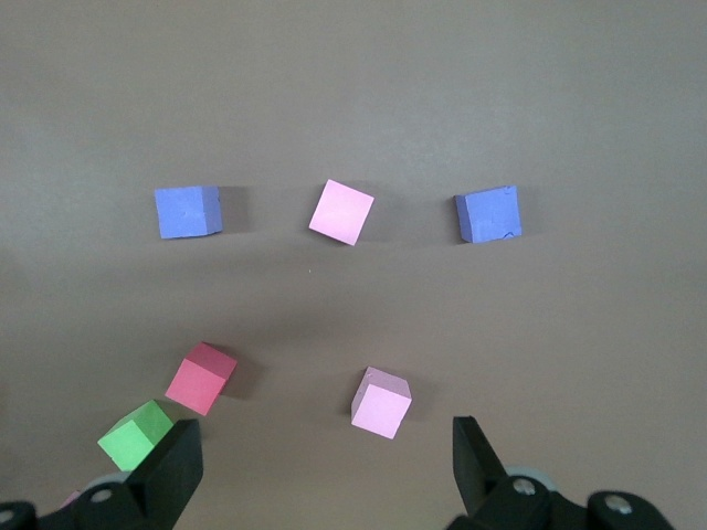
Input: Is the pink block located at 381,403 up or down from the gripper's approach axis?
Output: down
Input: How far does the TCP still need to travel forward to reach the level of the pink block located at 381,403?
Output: 36.6 centimeters
